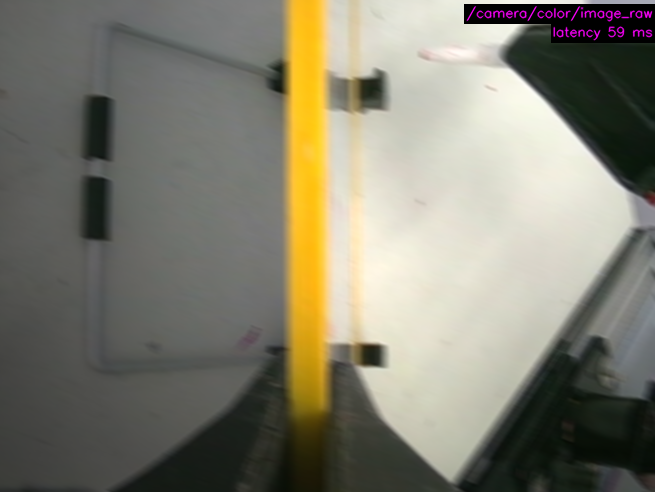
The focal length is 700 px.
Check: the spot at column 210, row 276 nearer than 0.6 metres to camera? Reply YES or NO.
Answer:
YES.
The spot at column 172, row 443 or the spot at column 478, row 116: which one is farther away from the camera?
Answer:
spot at column 478, row 116
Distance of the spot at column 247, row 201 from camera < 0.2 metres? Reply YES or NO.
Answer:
NO.
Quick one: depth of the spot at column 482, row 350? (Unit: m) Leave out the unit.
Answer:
0.524
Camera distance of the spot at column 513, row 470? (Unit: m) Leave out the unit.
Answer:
0.532
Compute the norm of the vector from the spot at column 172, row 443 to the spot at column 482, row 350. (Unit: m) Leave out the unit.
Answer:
0.279
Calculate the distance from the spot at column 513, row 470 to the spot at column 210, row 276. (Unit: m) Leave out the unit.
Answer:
0.321
